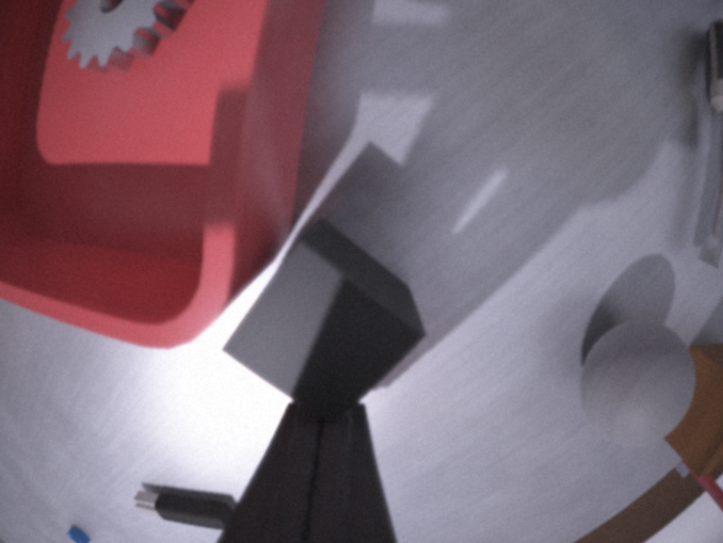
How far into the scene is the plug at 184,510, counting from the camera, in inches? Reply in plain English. Maybe 4.4 inches.
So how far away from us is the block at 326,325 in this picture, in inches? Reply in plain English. 2.4 inches, roughly.
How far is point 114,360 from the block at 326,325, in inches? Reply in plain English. I get 3.8 inches.
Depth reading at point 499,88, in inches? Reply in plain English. About 2.9 inches from the camera.
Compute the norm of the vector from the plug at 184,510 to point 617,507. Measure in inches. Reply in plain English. About 9.4 inches apart.
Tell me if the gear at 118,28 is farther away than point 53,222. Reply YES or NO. NO
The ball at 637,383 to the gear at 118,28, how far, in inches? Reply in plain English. About 6.5 inches, straight-line.
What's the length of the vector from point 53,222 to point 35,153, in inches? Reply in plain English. My estimate is 1.1 inches.
